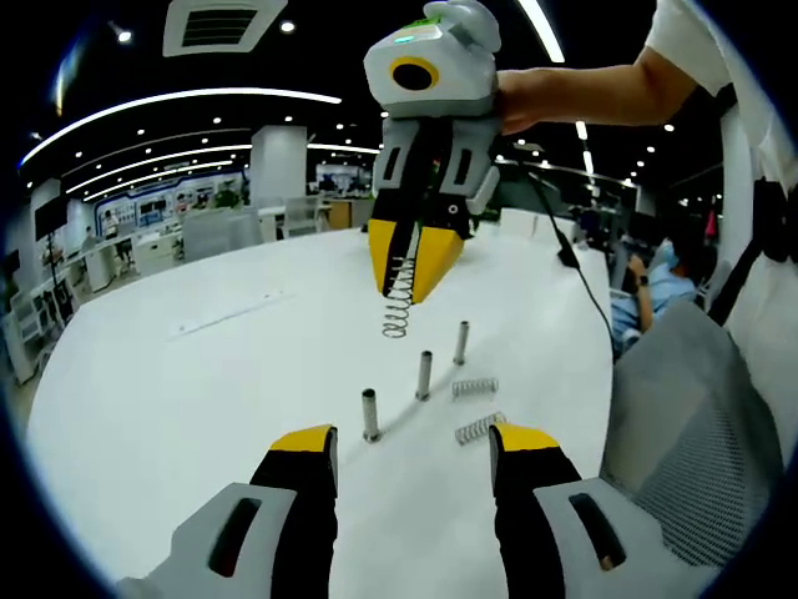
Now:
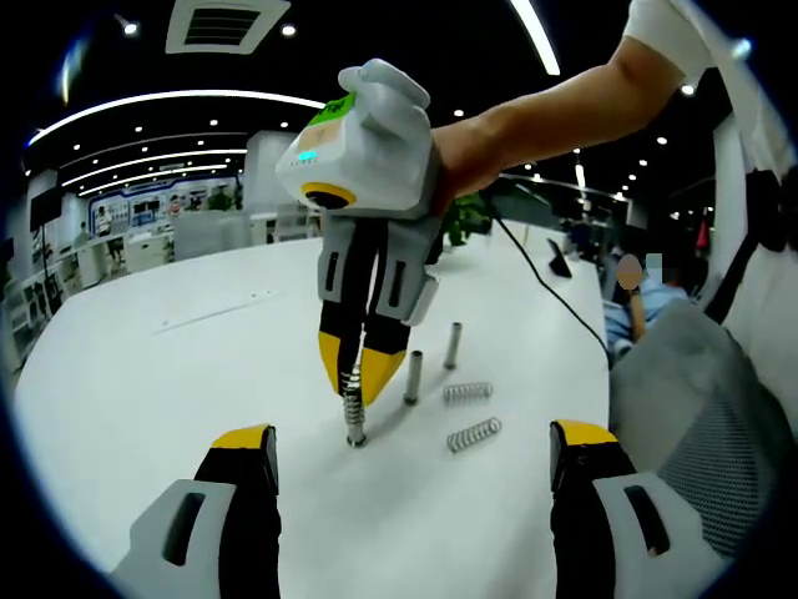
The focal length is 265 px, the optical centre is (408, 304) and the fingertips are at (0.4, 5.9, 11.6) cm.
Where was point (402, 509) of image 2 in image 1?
[413, 499]
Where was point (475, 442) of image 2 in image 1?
[482, 435]
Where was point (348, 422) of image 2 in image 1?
[365, 418]
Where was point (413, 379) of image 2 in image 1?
[424, 378]
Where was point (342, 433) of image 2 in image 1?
[358, 429]
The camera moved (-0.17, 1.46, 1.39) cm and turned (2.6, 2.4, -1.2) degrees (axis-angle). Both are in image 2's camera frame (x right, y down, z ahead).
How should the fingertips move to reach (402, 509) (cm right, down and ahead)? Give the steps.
In image 1: (413, 499)
Lens distortion: too large to triangulate
Depth by eye ≈ 14.7 cm
Right of the camera ≈ -0.5 cm
Down from the camera ≈ 14.7 cm
Offset = (right, down, depth) - fingertips = (-0.5, 14.7, 14.7) - (0.4, 5.9, 11.6) = (-0.9, 8.8, 3.1) cm
Between the fingers? no
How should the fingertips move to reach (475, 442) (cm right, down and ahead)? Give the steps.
In image 1: (482, 435)
Lens distortion: too large to triangulate
Depth by eye ≈ 21.2 cm
Right of the camera ≈ 6.1 cm
Down from the camera ≈ 12.6 cm
Offset = (right, down, depth) - fingertips = (6.1, 12.6, 21.2) - (0.4, 5.9, 11.6) = (5.7, 6.7, 9.6) cm
Between the fingers? no
